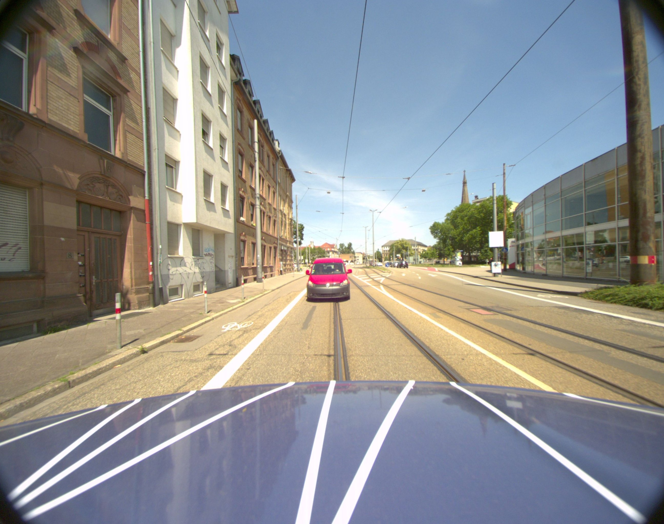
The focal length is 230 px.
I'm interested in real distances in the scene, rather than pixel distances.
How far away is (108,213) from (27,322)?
3.60 meters

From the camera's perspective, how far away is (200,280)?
11669mm

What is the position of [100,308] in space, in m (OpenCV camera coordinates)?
(-7.00, 1.32, 7.02)

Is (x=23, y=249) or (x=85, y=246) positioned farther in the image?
(x=85, y=246)

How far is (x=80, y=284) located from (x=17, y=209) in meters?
2.23

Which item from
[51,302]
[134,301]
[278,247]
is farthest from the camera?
[278,247]

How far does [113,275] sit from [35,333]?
2.90m

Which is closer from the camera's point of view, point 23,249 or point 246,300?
point 23,249

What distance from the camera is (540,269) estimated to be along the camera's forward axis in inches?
844

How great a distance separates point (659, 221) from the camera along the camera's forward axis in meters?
10.4

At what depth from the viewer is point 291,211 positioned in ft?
122

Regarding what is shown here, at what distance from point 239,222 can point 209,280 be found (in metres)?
5.52

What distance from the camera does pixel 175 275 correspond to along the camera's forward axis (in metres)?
9.85

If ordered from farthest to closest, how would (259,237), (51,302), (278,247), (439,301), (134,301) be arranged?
(278,247) > (259,237) > (439,301) > (134,301) > (51,302)

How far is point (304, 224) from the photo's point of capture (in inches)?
1861

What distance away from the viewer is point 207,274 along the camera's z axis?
12267mm

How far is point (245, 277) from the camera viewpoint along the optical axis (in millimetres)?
17593

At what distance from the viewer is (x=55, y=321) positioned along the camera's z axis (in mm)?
5488

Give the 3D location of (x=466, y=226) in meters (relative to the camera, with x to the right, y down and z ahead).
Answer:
(40.87, -11.69, 71.57)

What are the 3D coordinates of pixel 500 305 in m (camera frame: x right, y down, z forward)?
(5.88, 1.45, 8.18)

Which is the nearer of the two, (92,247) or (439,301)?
(92,247)

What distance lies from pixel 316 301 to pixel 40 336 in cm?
694

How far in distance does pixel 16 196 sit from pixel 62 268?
1.73 m
